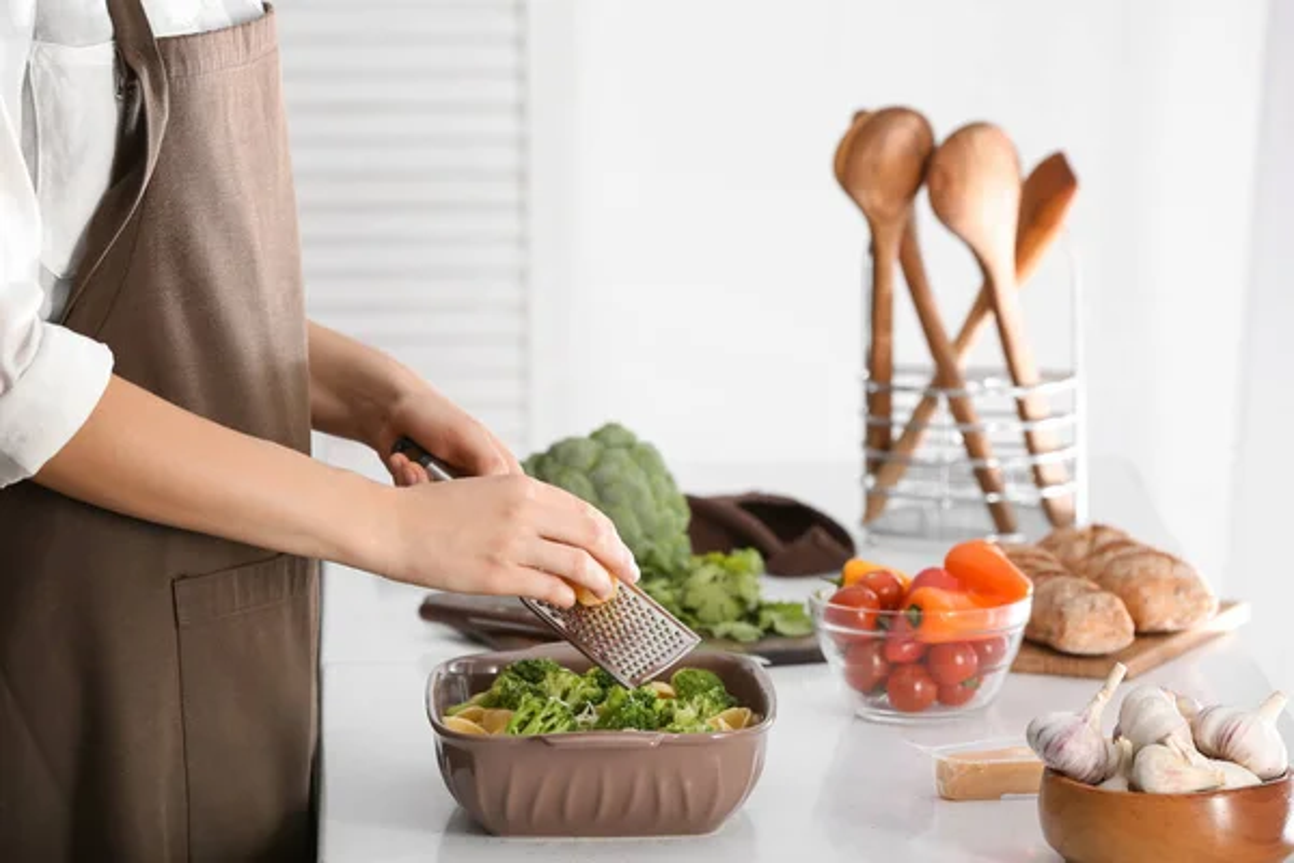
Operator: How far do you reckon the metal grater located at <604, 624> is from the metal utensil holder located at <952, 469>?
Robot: 2.1 feet or so.
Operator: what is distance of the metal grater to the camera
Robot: About 5.1 feet.
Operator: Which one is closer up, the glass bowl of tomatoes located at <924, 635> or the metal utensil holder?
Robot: The nearer one is the glass bowl of tomatoes.
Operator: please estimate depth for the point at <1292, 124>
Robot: 8.2 feet.
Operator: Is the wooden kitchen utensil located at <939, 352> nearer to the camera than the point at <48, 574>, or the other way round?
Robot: Going with the point at <48, 574>.
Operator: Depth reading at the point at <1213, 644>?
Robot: Its depth is about 6.0 feet.
